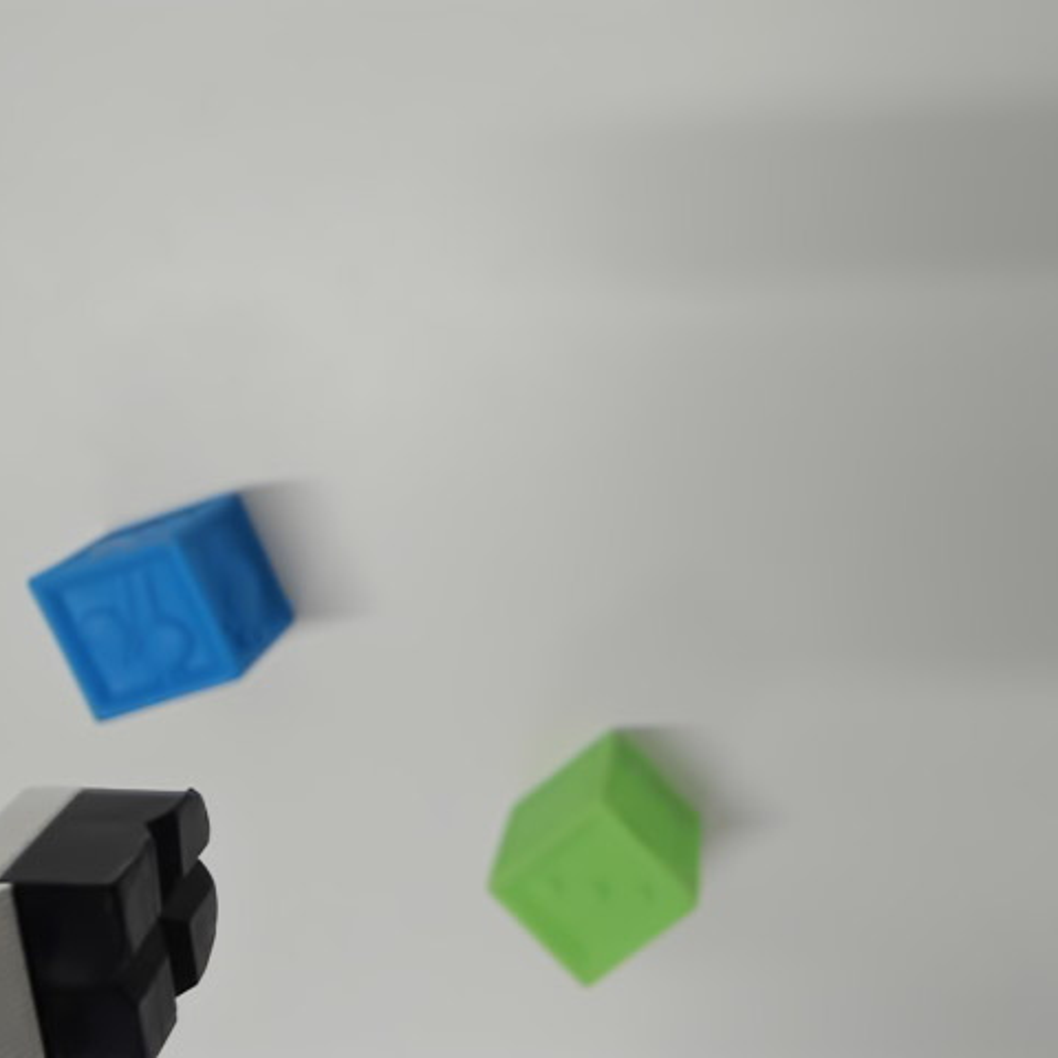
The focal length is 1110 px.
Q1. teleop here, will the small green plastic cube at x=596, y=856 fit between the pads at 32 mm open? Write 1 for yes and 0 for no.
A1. 0

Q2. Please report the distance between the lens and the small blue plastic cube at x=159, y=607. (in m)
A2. ~0.367 m

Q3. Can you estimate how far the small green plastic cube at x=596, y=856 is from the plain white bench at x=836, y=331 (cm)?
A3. ~19.9 cm

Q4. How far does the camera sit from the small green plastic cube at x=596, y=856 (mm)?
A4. ~386 mm

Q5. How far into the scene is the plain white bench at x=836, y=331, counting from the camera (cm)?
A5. ~38.5 cm

